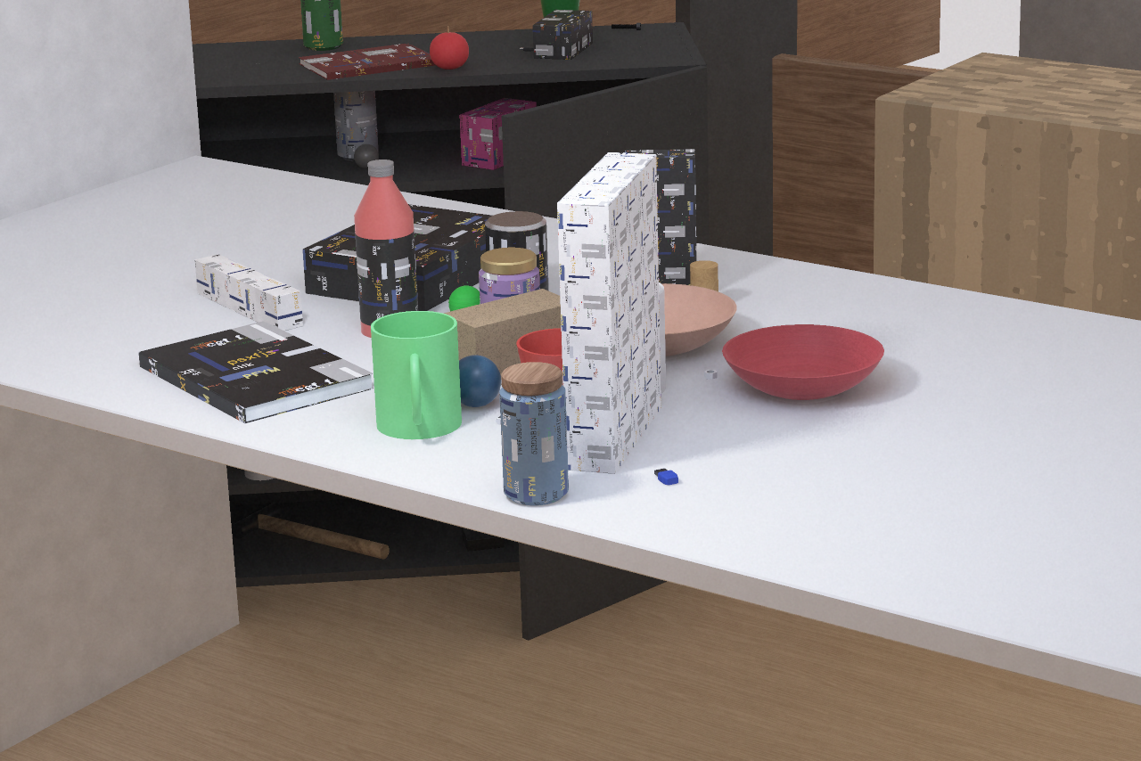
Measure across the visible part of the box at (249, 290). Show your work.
True size ~ 5.5 cm
Opposite edges: (239, 313), (258, 272)
Apparent size = sqrt((258 - 239)**2 + (313 - 272)**2) = 45 px
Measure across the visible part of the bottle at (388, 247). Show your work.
True size ~ 6.8 cm
Opposite edges: (356, 249), (414, 246)
Apparent size = sqrt((414 - 356)**2 + (249 - 246)**2) = 58 px
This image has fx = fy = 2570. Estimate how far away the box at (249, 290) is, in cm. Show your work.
Depth = focal length * true size / apparent size = 2570 * 5.5 / 45 = 314.1 cm
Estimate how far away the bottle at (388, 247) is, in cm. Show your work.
Depth = focal length * true size / apparent size = 2570 * 6.8 / 58 = 301.3 cm
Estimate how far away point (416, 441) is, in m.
2.708
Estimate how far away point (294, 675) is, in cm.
393.7
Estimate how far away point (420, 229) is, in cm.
323.7
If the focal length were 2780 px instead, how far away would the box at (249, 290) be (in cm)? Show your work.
Depth = focal length * true size / apparent size = 2780 * 5.5 / 45 = 339.8 cm
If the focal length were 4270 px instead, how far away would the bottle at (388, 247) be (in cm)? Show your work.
Depth = focal length * true size / apparent size = 4270 * 6.8 / 58 = 500.6 cm
